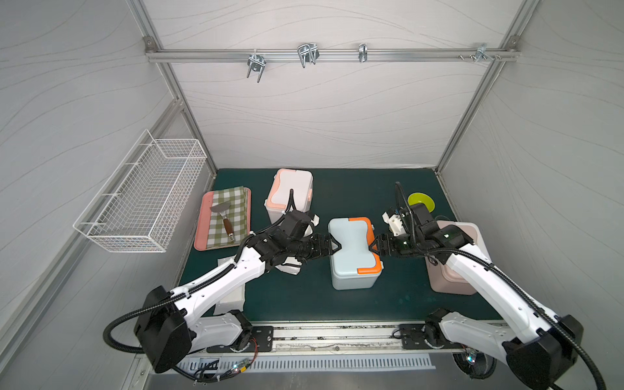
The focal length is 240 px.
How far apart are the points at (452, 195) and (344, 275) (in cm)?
76.9
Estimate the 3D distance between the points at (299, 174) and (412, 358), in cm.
74.6
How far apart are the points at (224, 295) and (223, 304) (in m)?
0.404
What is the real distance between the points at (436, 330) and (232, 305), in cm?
64.0
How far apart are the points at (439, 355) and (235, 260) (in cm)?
68.5
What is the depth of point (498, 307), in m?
0.453
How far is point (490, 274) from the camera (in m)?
0.468
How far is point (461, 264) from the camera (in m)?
0.493
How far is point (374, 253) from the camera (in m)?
0.718
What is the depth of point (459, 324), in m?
0.600
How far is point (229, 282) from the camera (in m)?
0.474
